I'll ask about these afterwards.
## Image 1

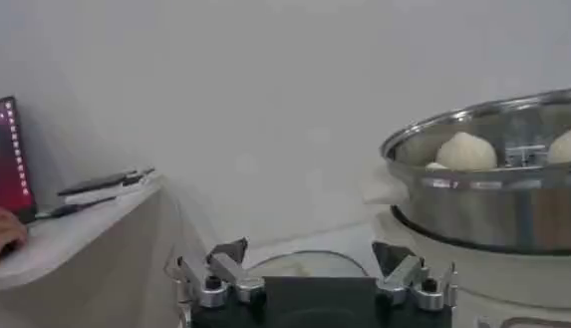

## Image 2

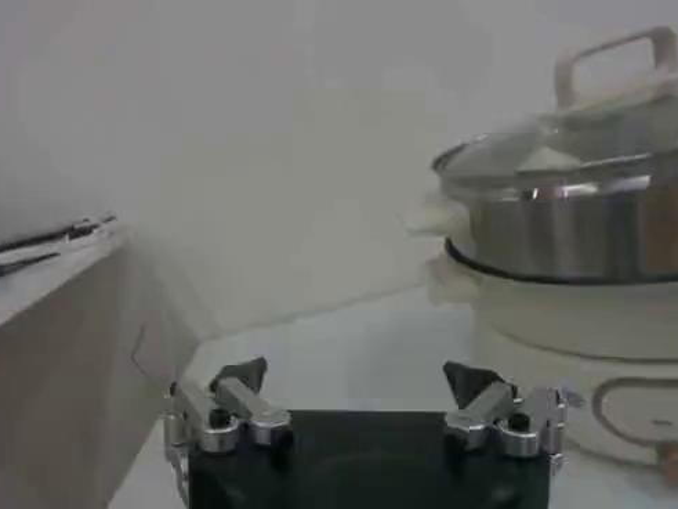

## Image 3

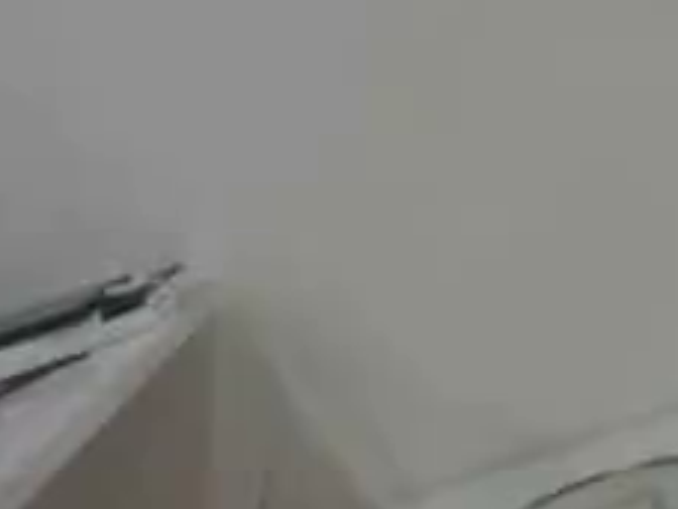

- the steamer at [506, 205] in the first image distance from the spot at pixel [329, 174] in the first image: 45.2 centimeters
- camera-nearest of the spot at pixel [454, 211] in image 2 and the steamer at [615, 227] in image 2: The steamer at [615, 227] in image 2
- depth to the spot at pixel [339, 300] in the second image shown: 72.8 centimeters
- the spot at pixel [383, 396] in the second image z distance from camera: 48.3 centimeters
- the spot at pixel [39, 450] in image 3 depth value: 51.4 centimeters
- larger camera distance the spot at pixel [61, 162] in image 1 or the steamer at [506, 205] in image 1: The spot at pixel [61, 162] in image 1
